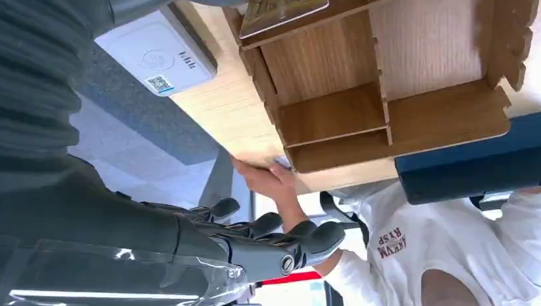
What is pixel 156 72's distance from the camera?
0.31m

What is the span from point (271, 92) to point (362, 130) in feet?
0.31

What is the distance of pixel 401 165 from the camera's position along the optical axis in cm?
53.6

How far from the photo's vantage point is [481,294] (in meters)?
0.67

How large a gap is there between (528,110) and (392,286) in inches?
21.67

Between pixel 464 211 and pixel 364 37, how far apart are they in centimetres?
71.2

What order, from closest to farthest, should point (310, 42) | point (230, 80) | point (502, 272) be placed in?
point (310, 42) → point (230, 80) → point (502, 272)

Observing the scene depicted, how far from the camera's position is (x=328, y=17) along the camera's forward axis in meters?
0.20

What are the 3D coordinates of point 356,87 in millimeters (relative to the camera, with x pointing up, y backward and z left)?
(67, -287, -87)

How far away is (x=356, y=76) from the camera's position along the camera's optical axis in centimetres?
28.0

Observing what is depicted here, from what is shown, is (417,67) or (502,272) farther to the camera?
(502,272)

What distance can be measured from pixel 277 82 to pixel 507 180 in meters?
0.39

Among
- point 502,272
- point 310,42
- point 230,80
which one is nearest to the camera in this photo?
point 310,42

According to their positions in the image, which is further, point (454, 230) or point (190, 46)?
point (454, 230)

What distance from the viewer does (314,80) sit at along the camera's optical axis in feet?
0.94

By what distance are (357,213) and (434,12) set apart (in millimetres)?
958

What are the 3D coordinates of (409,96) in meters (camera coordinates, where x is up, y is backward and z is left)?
(0.058, -0.290, -0.143)

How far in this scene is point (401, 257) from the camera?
78.4cm

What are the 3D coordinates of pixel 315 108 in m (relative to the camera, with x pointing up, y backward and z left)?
(0.045, -0.292, -0.046)

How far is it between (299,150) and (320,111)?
0.155 feet

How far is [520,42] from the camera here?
21.0 centimetres

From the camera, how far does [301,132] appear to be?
28.3 centimetres

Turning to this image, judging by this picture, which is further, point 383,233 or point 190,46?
point 383,233
